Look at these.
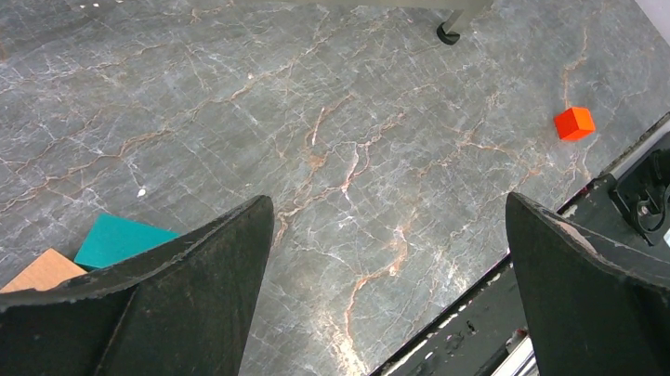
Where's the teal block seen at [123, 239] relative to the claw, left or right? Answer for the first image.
left

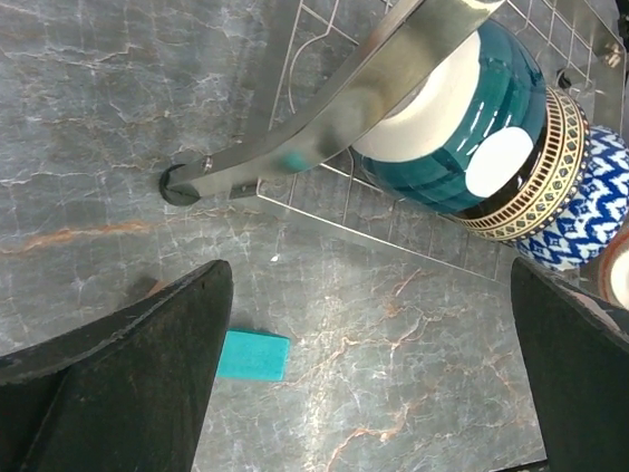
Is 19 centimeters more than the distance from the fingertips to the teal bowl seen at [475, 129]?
yep

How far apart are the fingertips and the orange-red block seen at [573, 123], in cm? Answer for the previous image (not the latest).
31.2

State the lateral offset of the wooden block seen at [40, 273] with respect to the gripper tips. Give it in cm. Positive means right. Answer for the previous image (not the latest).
-15.4

